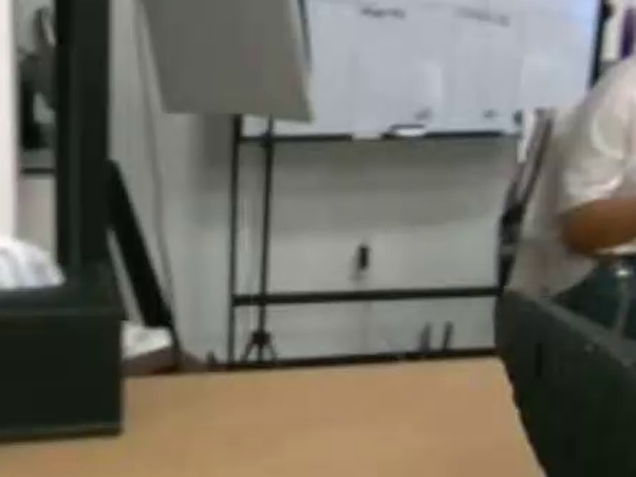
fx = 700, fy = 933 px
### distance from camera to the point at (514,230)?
240.9 cm

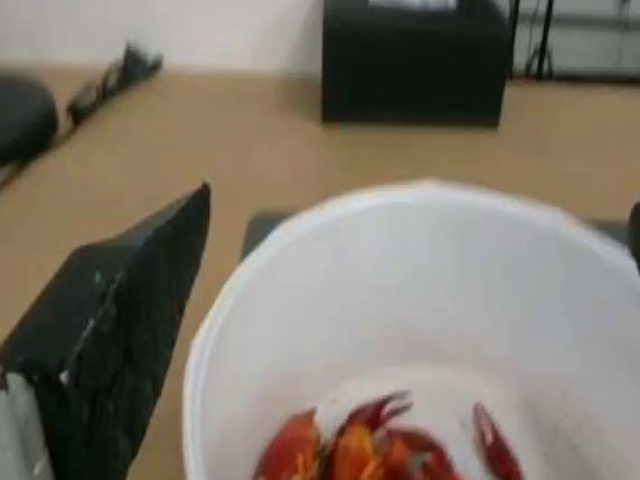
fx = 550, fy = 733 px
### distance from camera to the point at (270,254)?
28.7 cm

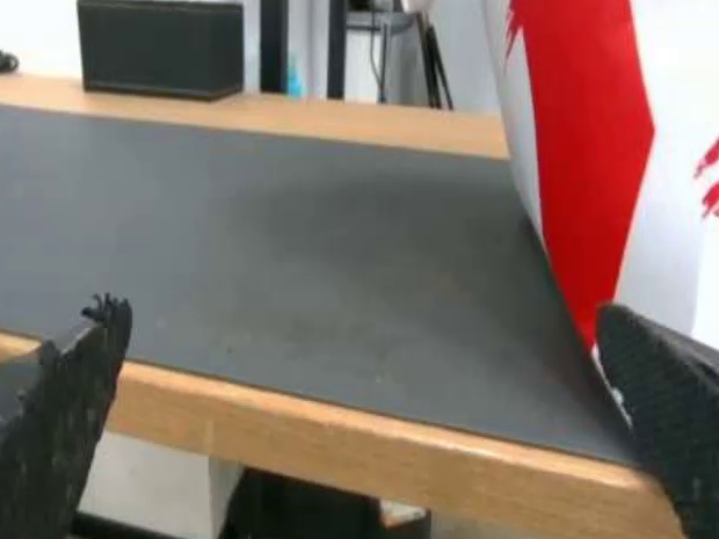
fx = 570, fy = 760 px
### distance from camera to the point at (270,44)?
101.6 cm

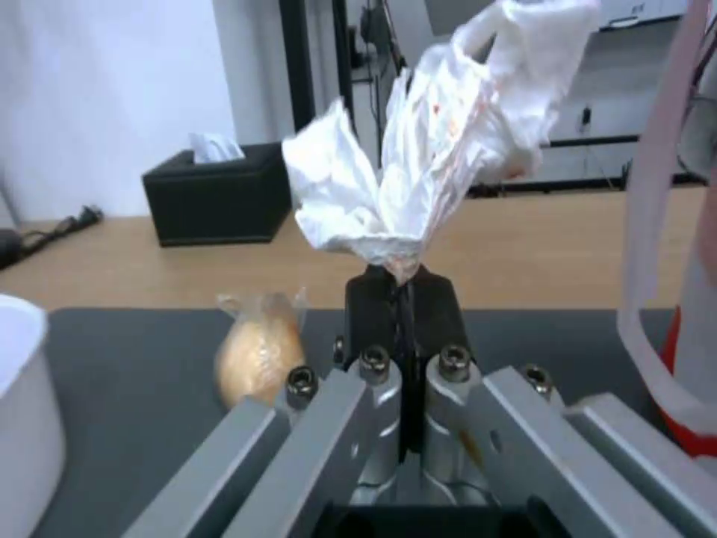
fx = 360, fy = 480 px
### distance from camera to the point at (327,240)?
11.8 cm

